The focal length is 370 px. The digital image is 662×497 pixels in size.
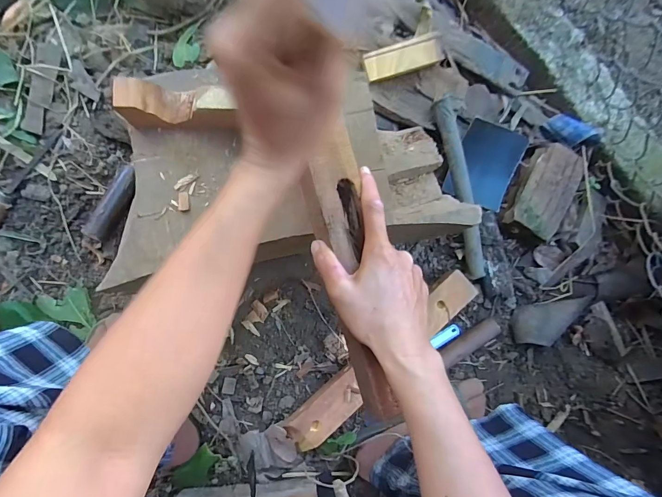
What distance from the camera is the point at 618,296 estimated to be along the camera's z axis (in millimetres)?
631

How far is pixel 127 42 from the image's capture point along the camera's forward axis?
21.27 inches

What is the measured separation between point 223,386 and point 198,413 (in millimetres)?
50

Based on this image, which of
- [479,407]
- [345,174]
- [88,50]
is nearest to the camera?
[345,174]

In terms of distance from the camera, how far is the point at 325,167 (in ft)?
1.075

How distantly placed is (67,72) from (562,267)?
0.820 metres

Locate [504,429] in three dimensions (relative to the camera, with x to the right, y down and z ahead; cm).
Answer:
(22.9, 24.1, 47.8)

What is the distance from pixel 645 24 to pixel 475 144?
22.62 inches

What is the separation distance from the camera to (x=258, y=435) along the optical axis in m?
0.520

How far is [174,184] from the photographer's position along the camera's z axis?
0.399 meters

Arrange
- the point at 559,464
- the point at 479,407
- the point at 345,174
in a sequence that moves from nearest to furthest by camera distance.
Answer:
the point at 345,174
the point at 559,464
the point at 479,407

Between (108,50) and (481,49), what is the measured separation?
0.564m

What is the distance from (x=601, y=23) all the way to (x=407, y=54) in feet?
1.857

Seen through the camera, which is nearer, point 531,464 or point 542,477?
point 542,477

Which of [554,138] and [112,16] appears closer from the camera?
[112,16]

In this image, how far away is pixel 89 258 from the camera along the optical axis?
537 mm

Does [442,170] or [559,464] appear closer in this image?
[559,464]

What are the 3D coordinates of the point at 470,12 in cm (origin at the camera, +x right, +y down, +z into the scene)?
(24.0, -40.6, 67.2)

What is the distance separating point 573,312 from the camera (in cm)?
61.6

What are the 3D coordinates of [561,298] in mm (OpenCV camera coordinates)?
(393, 87, 634)

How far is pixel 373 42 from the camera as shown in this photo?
55.7 cm

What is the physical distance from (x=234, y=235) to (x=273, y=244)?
0.318 meters

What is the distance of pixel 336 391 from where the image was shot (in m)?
0.515
